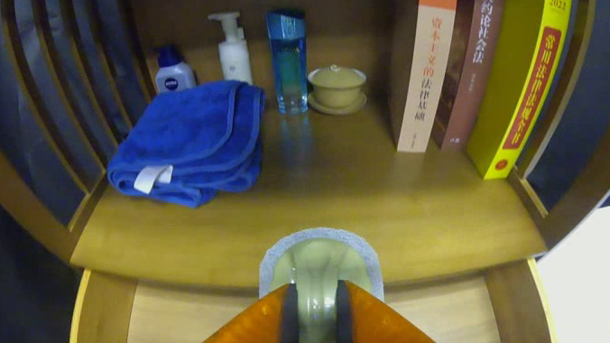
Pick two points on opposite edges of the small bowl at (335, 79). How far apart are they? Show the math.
True span ≈ 7.9 cm
Edge pixels: (309, 81), (361, 92)
Apparent span = sqrt((361 - 309)^2 + (92 - 81)^2) = 53 px
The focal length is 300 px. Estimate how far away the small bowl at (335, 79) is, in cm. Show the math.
Depth = focal length * true span / apparent span = 300 * 7.9 / 53 = 44.7 cm
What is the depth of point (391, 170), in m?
0.358
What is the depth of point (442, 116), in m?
0.370
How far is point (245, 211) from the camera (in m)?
0.313
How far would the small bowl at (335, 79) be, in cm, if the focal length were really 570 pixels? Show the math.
Depth = focal length * true span / apparent span = 570 * 7.9 / 53 = 85.0 cm
